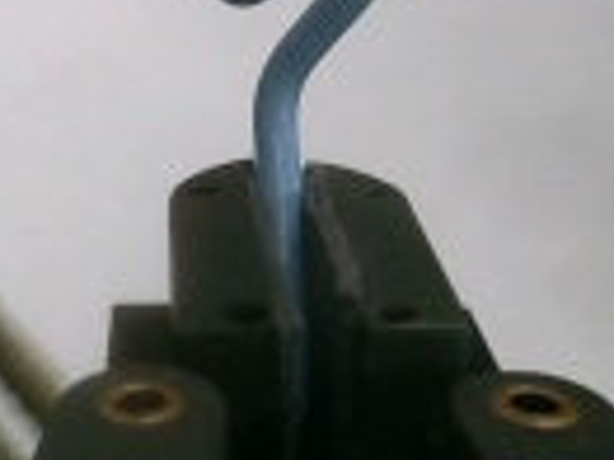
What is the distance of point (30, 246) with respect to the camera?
374mm

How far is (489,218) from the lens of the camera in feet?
1.638

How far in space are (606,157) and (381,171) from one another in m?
0.153

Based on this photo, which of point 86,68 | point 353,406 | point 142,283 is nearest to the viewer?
point 353,406

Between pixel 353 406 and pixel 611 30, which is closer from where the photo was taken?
pixel 353 406

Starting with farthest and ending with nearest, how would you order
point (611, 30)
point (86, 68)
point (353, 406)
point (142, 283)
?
point (611, 30), point (86, 68), point (142, 283), point (353, 406)

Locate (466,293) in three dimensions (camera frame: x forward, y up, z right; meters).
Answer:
(0.462, -0.029, 0.070)

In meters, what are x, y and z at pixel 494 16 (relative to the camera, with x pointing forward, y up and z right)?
(0.600, 0.118, 0.104)

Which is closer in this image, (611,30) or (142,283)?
(142,283)

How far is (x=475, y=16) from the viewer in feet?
1.943

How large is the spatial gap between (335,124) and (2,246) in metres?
0.180

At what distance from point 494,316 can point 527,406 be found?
0.391 metres

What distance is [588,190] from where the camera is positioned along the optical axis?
0.547 meters

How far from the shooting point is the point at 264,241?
9.7cm

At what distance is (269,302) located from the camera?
8.7 centimetres

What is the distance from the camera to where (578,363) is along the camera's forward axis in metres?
0.469

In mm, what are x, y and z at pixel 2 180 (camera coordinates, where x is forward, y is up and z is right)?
(385, 19, -117)

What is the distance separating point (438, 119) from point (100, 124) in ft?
0.593

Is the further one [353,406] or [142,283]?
[142,283]

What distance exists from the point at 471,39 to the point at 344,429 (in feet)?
1.688

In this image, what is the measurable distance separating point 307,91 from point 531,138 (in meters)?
0.132

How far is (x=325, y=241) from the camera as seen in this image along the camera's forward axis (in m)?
0.095

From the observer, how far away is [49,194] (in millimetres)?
391
